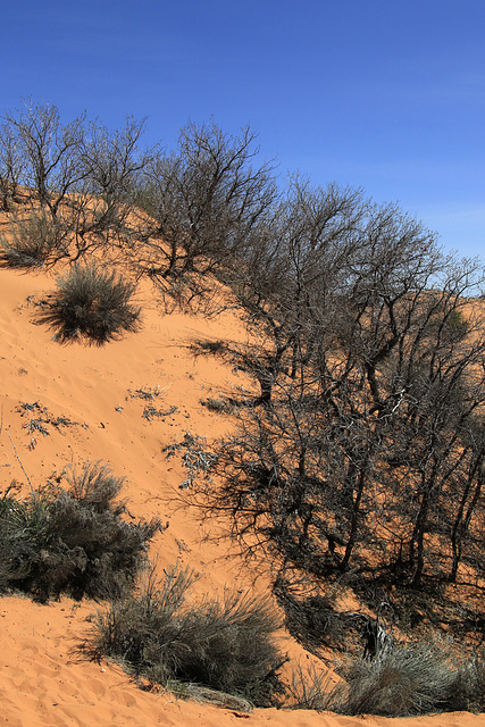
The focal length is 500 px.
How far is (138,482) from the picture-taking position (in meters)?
6.59

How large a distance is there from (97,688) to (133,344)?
635 centimetres

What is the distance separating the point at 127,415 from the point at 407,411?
498 centimetres

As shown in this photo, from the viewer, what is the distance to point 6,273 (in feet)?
31.1

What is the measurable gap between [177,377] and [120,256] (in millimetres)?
4818

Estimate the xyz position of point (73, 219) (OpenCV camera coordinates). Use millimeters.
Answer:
(-4102, -3482, 12086)

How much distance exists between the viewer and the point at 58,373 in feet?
25.0

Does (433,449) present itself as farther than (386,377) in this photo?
No

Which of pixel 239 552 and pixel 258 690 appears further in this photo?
pixel 239 552

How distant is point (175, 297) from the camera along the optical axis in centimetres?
1184

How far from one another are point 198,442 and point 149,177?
1074cm

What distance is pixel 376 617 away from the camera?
614 centimetres

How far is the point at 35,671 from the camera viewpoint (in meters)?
3.38

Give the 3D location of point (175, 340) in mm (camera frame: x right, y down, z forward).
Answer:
(-1334, -464, 9930)

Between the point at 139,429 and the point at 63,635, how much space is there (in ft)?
12.2

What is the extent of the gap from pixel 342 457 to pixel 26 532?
4.32 meters

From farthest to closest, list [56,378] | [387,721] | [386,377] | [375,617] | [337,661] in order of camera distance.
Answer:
[386,377]
[56,378]
[375,617]
[337,661]
[387,721]

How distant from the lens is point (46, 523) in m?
4.78

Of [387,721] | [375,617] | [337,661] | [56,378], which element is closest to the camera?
[387,721]

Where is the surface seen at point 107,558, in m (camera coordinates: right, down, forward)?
(-1.29, 1.86, 4.77)

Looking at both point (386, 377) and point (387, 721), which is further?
point (386, 377)

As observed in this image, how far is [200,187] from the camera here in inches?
565

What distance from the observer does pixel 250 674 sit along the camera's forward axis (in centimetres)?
416
